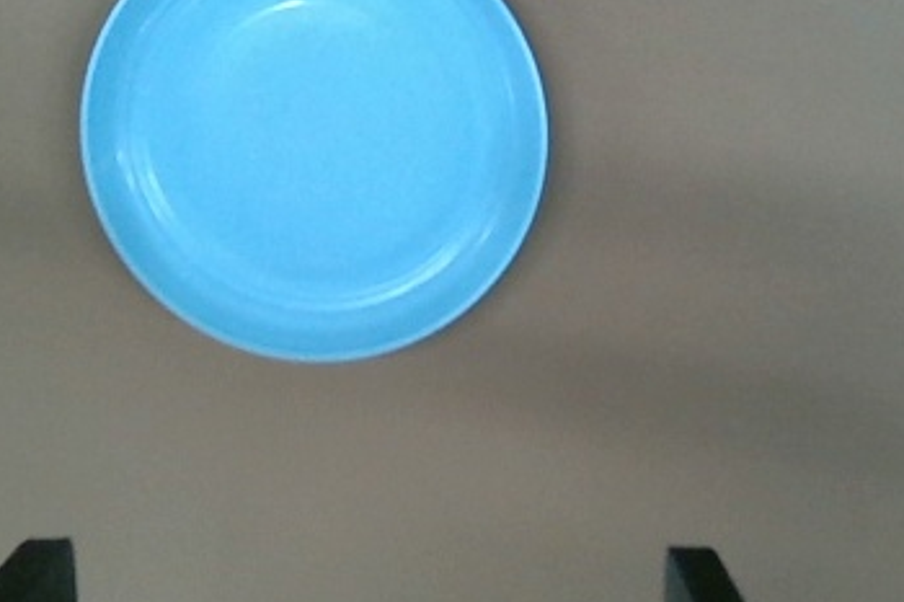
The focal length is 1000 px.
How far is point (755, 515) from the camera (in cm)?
49.8
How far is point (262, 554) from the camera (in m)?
0.501
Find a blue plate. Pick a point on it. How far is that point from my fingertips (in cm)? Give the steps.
Where the fingertips would meet: pixel (379, 569), depth ≈ 16.4 cm
Blue plate: pixel (316, 117), depth ≈ 44.3 cm
Forward = object depth - fingertip depth = 44.3 - 16.4 = 27.9 cm
Right of the fingertips ≈ -4.6 cm
Down from the fingertips ≈ -9.9 cm
Distance = √(forward² + right² + down²) = √(27.9² + (-4.6)² + (-9.9)²) = 30.0 cm
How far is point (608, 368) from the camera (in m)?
0.479
